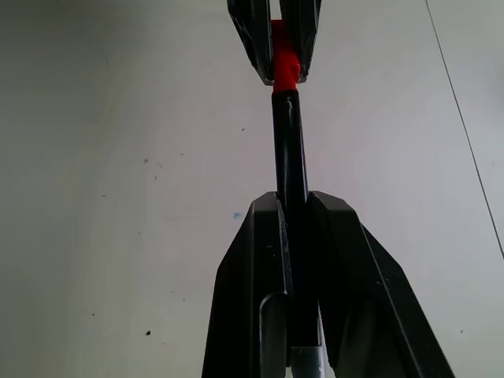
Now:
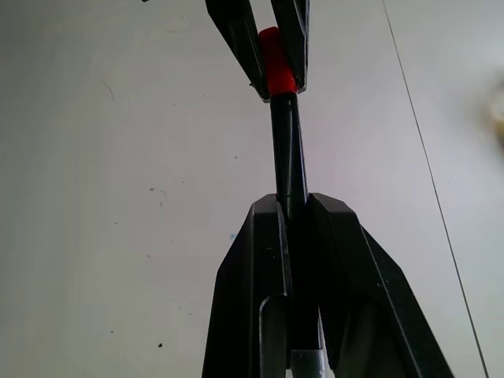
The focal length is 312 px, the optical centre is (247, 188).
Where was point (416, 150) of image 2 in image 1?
[446, 117]
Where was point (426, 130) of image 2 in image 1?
[457, 96]
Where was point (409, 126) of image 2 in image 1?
[437, 92]
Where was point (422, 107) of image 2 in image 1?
[452, 72]
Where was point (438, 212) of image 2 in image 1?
[472, 185]
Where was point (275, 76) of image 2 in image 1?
moved
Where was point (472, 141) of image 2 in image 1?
out of view
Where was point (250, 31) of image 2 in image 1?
moved
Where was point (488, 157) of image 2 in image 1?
out of view
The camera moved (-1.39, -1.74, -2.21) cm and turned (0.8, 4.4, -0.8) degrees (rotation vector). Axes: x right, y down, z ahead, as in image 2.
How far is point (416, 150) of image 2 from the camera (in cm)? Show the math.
Match in image 1: (446, 117)
Lens distortion: small
With the camera's turn undone = (446, 117) rotated by (-0.8, -4.4, 0.8) degrees = (414, 127)
Disparity in y = 127 − 150 = -23 px
Pixels from centre = 127 − 188 = -61 px
Depth = (focal length × move down − pixels from centre × move ahead) / disparity = (312 × (-1.74) − (-61) × (-2.21)) / (-23) = (-542.88 − 134.81) / (-23) = -677.69 / (-23) = 29.5 cm
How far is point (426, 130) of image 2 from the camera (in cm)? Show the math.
Match in image 1: (457, 96)
Lens distortion: small
With the camera's turn undone = (457, 96) rotated by (-0.8, -4.4, 0.8) degrees = (424, 107)
Disparity in y = 107 − 130 = -23 px
Pixels from centre = 107 − 188 = -81 px
Depth = (focal length × move down − pixels from centre × move ahead) / disparity = (312 × (-1.74) − (-81) × (-2.21)) / (-23) = (-542.88 − 179.01) / (-23) = -721.89 / (-23) = 31.4 cm
